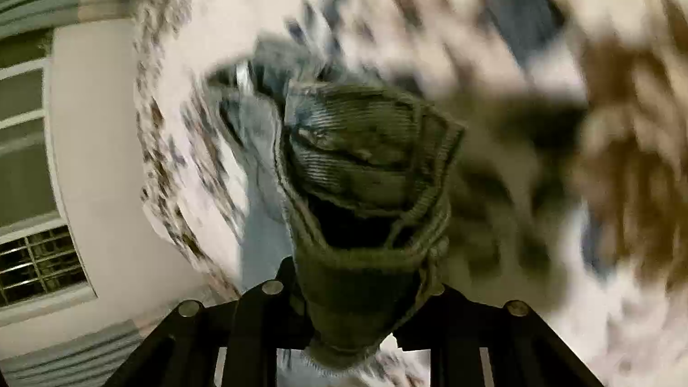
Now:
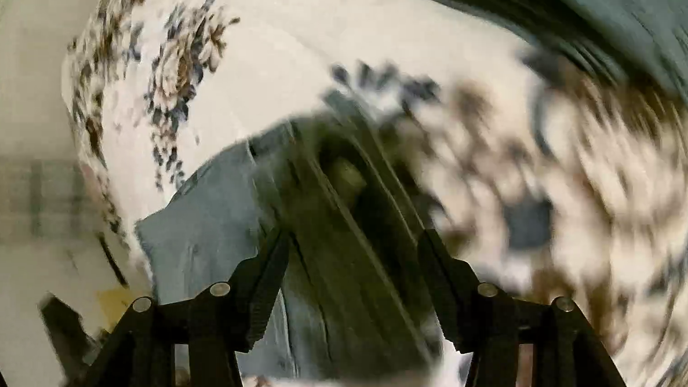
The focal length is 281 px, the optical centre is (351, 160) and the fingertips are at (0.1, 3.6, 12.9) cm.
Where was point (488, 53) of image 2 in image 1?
out of view
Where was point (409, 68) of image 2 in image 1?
out of view
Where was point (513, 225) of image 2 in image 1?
[502, 26]
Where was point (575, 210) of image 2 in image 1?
out of view
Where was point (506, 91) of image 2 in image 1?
out of view
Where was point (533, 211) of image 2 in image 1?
out of view
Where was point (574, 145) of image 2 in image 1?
out of view
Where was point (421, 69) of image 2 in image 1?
out of view
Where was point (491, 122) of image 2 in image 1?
out of view
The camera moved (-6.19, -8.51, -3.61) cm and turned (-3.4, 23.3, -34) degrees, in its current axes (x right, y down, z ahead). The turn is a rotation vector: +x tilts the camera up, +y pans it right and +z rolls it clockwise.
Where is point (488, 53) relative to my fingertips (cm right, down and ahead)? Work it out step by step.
Match in image 1: out of view, so can't triangulate
Estimated depth ≈ 18.7 cm
Right of the camera ≈ 10.6 cm
Down from the camera ≈ -8.3 cm
Offset = (right, down, depth) − fingertips = (10.6, -8.3, 18.7) − (0.1, 3.6, 12.9) = (10.5, -11.9, 5.8) cm
Is that point where the fingertips would close? no
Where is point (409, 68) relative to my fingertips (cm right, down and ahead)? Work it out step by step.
Match in image 1: out of view, so can't triangulate
Estimated depth ≈ 20.7 cm
Right of the camera ≈ 4.5 cm
Down from the camera ≈ -7.1 cm
Offset = (right, down, depth) − fingertips = (4.5, -7.1, 20.7) − (0.1, 3.6, 12.9) = (4.4, -10.7, 7.8) cm
Is that point where the fingertips would close? no
